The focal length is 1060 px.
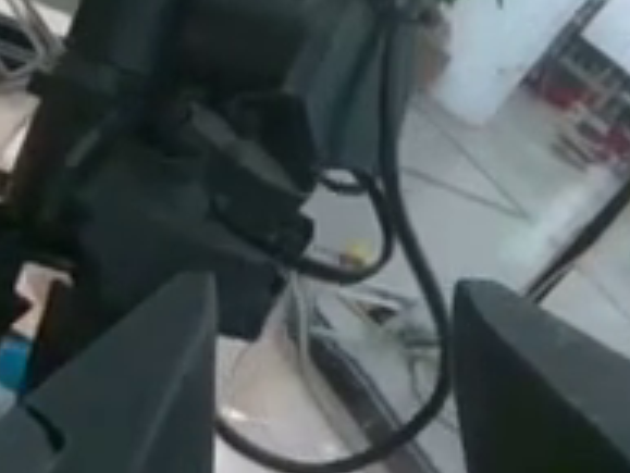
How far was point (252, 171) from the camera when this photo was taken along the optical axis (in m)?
0.34

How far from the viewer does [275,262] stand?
35.7 cm

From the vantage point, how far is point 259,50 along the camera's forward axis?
339 mm

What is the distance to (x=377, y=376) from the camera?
2.356 ft

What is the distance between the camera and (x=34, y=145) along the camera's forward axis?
14.75 inches

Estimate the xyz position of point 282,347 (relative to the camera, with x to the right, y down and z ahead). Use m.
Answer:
(-0.023, 0.072, 0.711)

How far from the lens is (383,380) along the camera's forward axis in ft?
2.36

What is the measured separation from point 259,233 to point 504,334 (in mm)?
261

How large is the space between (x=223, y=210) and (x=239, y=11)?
0.07 meters

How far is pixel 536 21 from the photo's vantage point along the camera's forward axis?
183.07 inches

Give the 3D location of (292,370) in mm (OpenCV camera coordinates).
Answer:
(-16, 85, 695)

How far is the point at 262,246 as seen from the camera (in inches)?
13.98

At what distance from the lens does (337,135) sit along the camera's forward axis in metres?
0.35

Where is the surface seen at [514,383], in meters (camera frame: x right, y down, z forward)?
(0.016, 0.012, 0.091)
